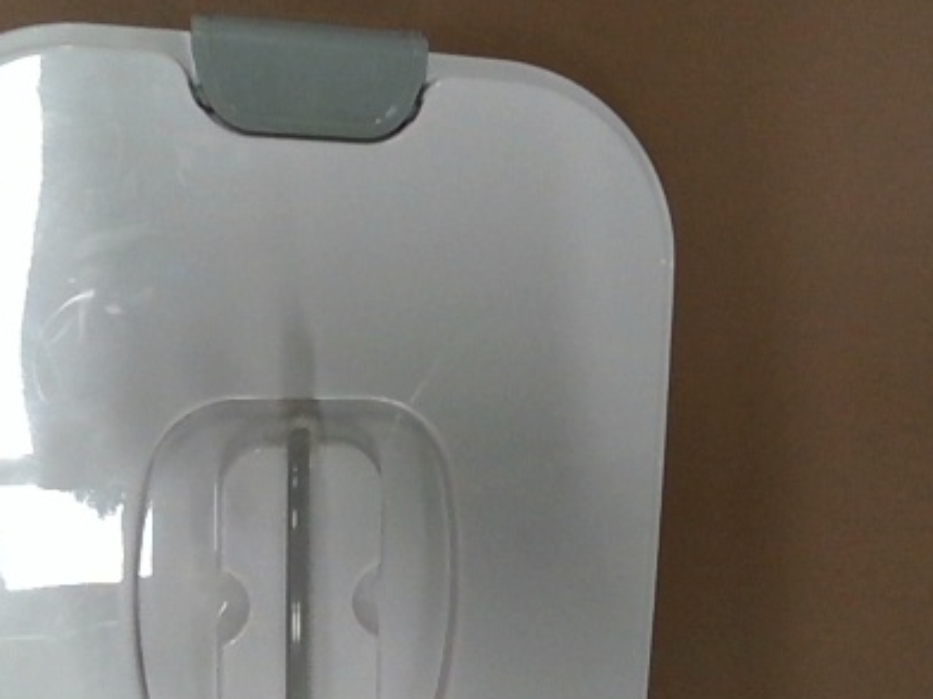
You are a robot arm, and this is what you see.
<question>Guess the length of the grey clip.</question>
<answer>6.3cm.</answer>
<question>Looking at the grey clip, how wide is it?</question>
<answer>2.9cm.</answer>
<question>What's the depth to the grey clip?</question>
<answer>25.1cm.</answer>
